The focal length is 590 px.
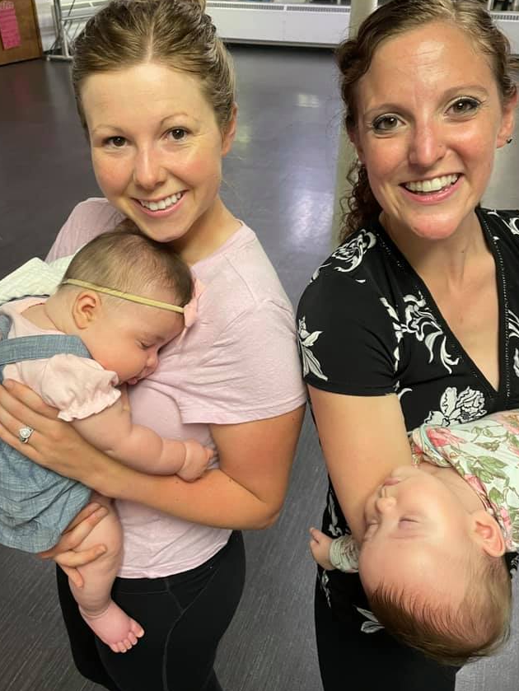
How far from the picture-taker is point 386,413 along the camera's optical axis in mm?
965

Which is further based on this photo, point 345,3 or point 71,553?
point 345,3

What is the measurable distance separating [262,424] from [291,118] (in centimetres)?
679

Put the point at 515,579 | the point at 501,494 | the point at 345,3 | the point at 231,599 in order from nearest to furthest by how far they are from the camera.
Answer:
1. the point at 501,494
2. the point at 231,599
3. the point at 515,579
4. the point at 345,3

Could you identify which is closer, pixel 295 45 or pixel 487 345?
pixel 487 345

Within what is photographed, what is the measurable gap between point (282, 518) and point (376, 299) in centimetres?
153

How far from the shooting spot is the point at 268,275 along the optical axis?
0.97m

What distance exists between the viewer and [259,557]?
217cm

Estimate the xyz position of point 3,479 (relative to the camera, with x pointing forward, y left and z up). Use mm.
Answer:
(987, 428, -224)

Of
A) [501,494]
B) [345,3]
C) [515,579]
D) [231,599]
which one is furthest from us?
[345,3]

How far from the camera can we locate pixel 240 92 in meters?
8.18

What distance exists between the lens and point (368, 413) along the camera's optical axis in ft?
3.15

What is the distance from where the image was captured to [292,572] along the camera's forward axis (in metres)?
2.12

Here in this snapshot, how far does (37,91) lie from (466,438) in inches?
339

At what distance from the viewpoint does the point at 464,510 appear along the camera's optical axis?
3.12ft

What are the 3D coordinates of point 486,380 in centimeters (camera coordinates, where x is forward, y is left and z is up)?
(105, -40, -6)

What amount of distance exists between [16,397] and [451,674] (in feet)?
3.04

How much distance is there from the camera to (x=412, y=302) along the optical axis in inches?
40.2

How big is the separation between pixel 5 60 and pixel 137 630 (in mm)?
10487

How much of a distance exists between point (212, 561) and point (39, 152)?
5663 mm

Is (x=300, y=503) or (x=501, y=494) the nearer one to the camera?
(x=501, y=494)

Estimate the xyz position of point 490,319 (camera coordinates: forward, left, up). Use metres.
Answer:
(1.08, -0.42, 0.05)

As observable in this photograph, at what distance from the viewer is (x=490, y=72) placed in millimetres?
977
